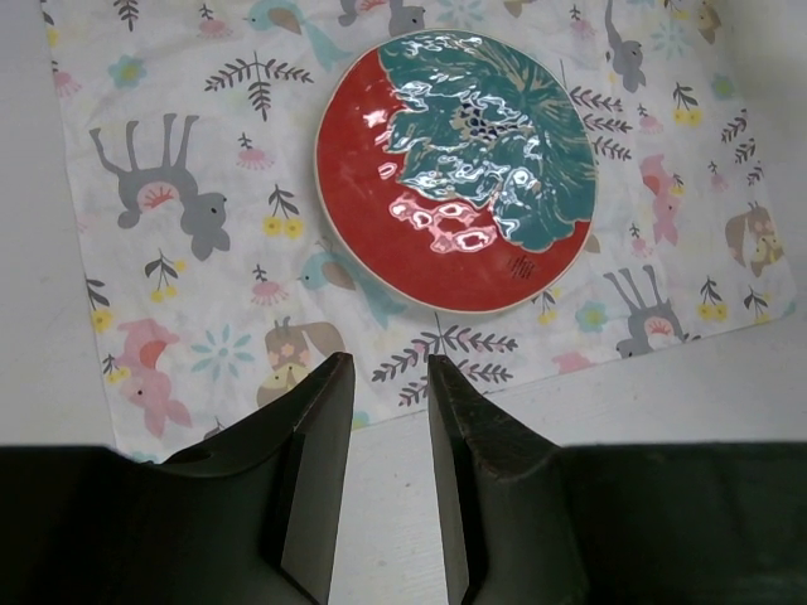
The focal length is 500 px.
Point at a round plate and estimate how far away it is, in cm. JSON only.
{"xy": [455, 158], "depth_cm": 37.4}
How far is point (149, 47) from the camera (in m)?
0.343
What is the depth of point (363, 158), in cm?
35.3
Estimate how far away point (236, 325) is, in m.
0.338
